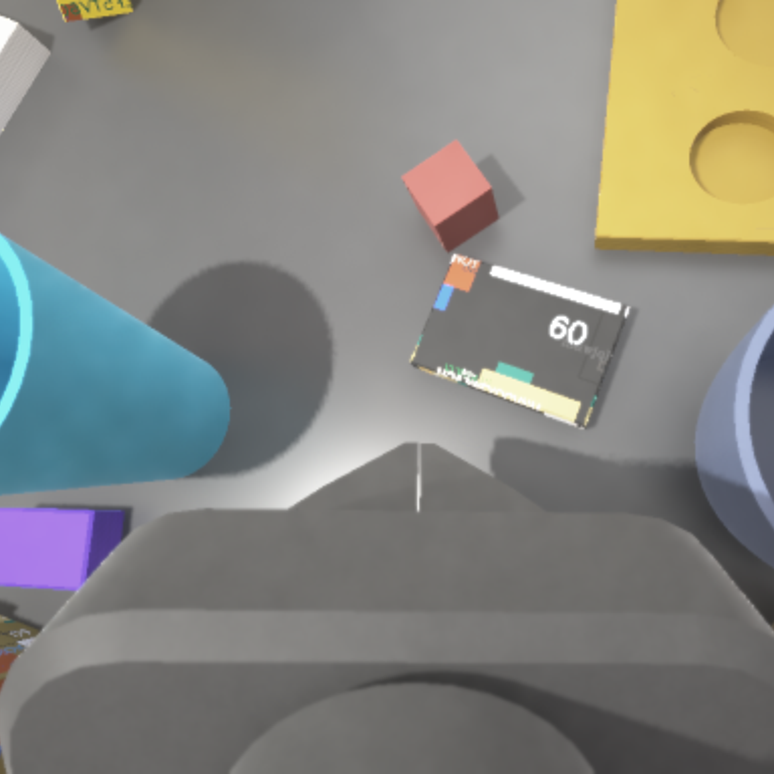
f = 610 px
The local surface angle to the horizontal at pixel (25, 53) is 90°.
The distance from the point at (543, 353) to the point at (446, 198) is 6cm.
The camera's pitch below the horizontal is 70°.
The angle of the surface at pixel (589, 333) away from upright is 90°.
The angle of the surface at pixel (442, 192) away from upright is 90°.
